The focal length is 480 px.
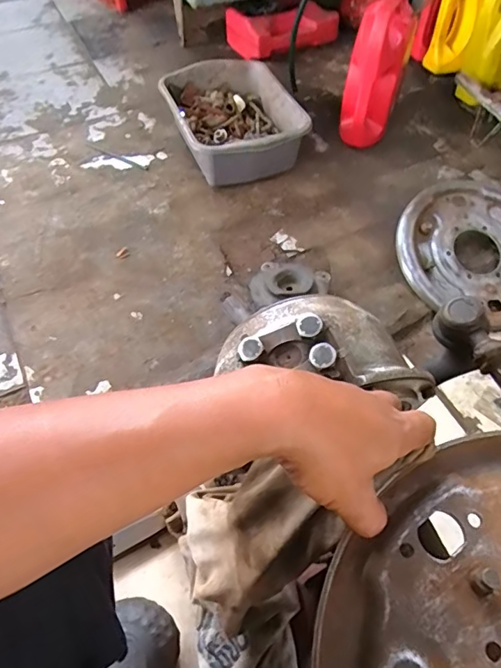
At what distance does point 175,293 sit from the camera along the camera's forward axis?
85.4 centimetres

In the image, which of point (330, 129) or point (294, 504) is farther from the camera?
point (330, 129)

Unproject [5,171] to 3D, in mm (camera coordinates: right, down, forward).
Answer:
(-510, -338, 1007)

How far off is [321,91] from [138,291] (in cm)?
72.5

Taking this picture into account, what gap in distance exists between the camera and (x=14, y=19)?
1269mm

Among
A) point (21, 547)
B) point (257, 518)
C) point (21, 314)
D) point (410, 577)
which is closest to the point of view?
point (21, 547)

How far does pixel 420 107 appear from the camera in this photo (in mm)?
1151

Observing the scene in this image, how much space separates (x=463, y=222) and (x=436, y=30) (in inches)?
21.00

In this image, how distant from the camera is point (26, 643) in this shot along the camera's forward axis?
26.0 cm

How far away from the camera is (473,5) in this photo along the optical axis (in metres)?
1.044

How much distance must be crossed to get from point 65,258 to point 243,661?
708 mm

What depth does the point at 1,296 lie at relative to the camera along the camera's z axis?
84.1 cm

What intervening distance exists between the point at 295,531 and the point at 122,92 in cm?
115.6

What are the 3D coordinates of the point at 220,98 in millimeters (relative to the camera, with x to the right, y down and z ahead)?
(-63, -505, 1038)

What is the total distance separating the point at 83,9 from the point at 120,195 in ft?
2.205

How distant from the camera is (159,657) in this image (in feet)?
1.747

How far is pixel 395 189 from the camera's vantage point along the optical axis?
3.262ft

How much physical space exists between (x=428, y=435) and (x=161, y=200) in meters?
0.814

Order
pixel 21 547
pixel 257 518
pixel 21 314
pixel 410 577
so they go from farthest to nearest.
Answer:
pixel 21 314 → pixel 257 518 → pixel 410 577 → pixel 21 547

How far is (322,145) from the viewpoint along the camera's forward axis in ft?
3.530

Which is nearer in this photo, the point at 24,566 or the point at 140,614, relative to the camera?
the point at 24,566

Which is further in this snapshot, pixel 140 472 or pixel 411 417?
pixel 411 417

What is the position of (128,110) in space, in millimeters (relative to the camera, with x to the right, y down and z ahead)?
(-284, -519, 1128)
